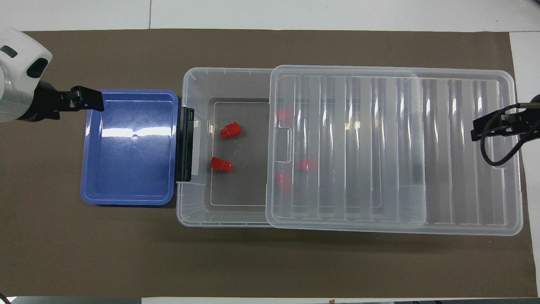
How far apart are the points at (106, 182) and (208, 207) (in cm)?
30.7
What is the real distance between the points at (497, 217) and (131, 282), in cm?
94.0
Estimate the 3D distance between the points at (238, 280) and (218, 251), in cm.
10.0
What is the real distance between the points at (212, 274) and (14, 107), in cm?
61.4
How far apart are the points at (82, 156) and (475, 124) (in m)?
0.962
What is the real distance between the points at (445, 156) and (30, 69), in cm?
79.7
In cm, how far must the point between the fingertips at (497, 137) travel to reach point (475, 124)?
9.0
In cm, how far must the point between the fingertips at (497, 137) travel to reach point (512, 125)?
9.9
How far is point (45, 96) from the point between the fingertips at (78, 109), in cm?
13.9
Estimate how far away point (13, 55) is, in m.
0.385
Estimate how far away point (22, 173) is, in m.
0.850
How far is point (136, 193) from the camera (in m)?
0.841
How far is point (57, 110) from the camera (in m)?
0.493
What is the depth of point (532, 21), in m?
0.899
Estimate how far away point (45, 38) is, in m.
0.912
